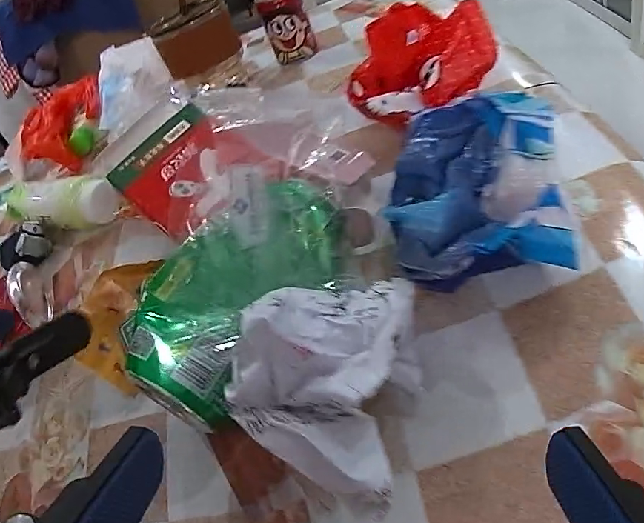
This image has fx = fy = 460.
Q: Looking at this photo, what's the depth of pixel (275,422)? A rough figure will do.
A: 6 inches.
Q: Looking at this photo, what's the depth of pixel (433,72)? A rough figure will do.
A: 12 inches.
Q: Looking at this photo, what's the depth of pixel (151,278)? A rough figure will do.
A: 9 inches.
Q: Looking at this photo, what's the depth of pixel (189,405)? A rough figure will do.
A: 8 inches.
